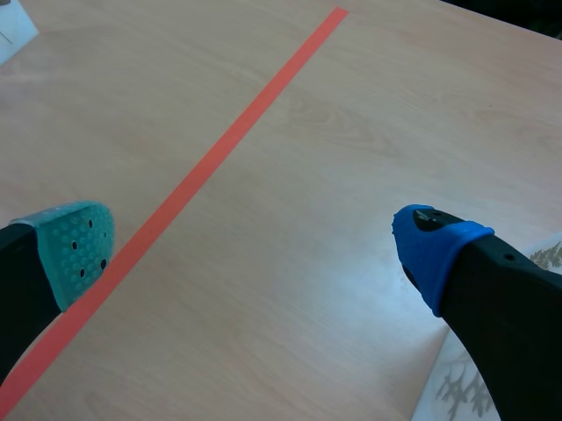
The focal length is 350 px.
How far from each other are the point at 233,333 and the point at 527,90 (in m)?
0.443

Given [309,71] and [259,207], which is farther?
[309,71]

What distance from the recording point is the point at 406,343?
11.11 inches

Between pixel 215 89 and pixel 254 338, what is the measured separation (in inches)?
11.05

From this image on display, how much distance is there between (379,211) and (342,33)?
266 mm

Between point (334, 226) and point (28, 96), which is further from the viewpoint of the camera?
point (28, 96)

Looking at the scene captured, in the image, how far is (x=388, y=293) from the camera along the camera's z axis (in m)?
0.300

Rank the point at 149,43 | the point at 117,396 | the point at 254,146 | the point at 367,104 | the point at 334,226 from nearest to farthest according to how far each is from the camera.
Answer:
the point at 117,396 → the point at 334,226 → the point at 254,146 → the point at 367,104 → the point at 149,43

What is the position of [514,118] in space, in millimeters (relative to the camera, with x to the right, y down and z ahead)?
(266, -105, 397)

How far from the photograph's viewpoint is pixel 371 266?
0.310 metres

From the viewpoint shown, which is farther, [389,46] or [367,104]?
[389,46]

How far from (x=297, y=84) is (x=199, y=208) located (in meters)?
0.194

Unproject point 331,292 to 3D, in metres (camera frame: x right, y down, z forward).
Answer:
(0.039, 0.073, 0.298)

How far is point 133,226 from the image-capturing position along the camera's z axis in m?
0.318

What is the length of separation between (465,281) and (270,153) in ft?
0.969

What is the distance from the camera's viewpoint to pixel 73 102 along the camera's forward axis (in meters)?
0.386

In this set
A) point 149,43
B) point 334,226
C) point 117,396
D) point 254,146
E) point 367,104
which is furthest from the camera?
point 149,43

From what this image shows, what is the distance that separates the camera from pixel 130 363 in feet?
0.869

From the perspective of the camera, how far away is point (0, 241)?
0.260 ft

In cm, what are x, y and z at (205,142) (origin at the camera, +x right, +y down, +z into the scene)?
(-8.5, -7.1, 36.5)

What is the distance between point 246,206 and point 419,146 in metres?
0.199

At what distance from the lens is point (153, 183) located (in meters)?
0.340

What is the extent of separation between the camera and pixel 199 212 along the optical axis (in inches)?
12.88
